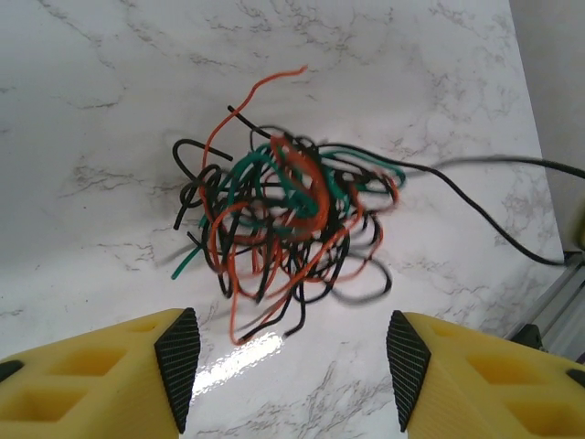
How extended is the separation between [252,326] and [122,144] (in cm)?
12.9

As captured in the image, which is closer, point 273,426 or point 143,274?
point 143,274

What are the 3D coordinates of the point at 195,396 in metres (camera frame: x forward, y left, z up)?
(0.197, 0.053, -0.099)

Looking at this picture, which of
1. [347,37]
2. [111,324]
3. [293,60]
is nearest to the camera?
[111,324]

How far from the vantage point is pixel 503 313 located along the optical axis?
0.396 meters

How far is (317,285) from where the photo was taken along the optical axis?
25.2 cm

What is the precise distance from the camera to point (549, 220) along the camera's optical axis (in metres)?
0.489

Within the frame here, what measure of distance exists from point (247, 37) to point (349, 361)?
23.9 cm

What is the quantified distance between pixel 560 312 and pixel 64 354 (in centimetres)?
59.0

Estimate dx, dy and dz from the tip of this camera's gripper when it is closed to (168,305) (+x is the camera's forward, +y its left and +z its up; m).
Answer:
(0.098, 0.068, -0.018)

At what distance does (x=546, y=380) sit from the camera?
62 mm

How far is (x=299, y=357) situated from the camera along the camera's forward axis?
9.37 inches

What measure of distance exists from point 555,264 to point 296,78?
18.06 inches

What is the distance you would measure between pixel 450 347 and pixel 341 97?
0.242 metres

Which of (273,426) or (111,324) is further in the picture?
(273,426)

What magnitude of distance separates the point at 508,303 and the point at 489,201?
0.119 meters

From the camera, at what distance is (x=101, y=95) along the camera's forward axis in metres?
0.183

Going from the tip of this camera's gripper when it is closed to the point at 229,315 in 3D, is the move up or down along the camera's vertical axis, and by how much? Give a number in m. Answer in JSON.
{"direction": "down", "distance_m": 0.028}

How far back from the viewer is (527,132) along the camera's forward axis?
0.473m

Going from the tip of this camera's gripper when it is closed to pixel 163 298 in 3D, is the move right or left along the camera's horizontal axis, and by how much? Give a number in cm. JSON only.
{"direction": "left", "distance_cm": 7.0}

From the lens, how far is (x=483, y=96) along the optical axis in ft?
1.353

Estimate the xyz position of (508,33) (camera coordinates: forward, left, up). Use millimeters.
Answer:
(466, -288, 244)

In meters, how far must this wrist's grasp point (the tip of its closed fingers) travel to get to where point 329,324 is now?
0.168

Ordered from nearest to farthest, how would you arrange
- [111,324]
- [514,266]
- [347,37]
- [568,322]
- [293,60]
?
1. [111,324]
2. [293,60]
3. [347,37]
4. [514,266]
5. [568,322]

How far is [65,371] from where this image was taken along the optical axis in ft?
0.209

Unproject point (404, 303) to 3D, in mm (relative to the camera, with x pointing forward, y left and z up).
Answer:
(302, -97, -72)

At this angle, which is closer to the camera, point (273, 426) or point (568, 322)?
point (273, 426)
